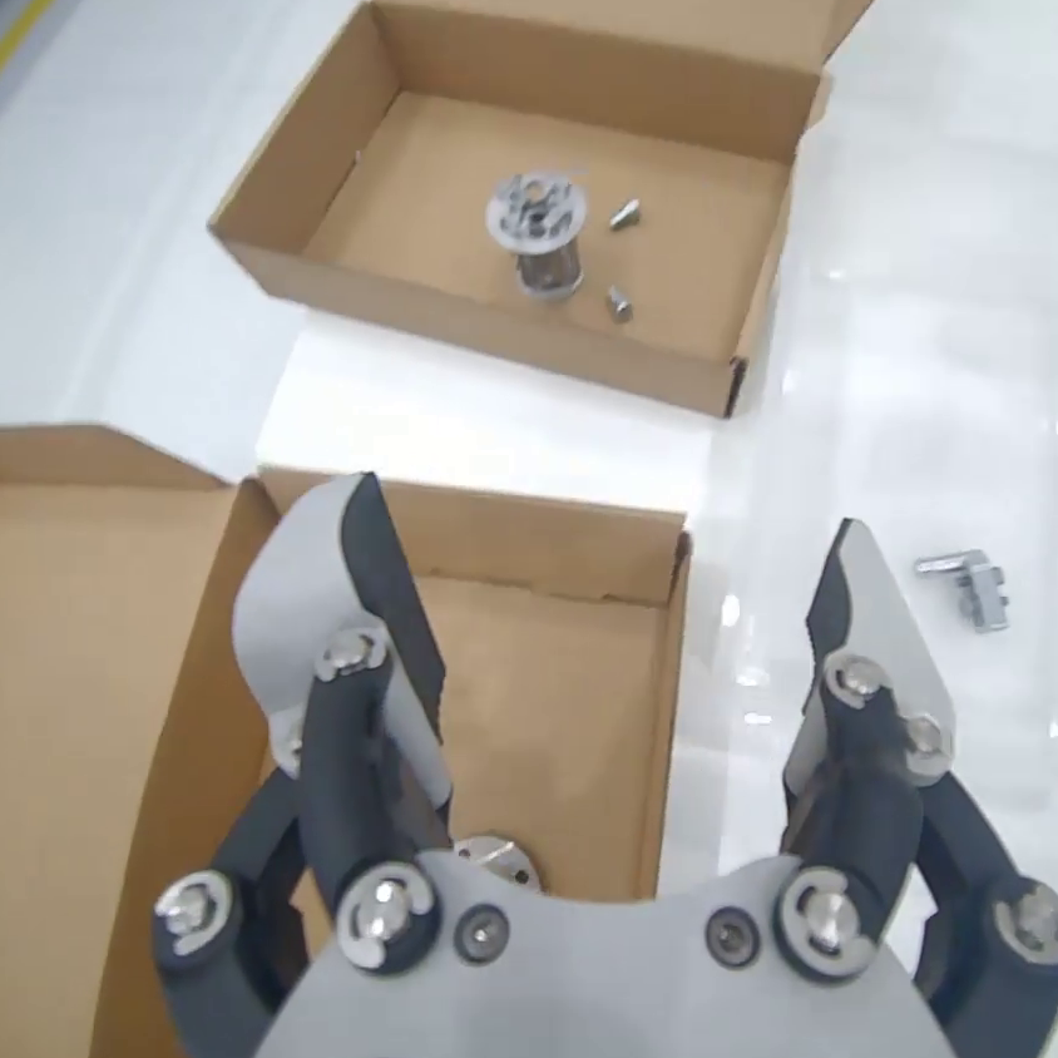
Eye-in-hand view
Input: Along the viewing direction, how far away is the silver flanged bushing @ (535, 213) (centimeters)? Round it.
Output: 33 cm
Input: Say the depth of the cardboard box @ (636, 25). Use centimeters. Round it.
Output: 36 cm
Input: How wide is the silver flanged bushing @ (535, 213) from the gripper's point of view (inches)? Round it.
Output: 2 in
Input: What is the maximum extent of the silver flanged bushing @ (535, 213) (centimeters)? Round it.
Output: 7 cm
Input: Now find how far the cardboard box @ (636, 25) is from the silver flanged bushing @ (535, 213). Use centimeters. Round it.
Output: 15 cm
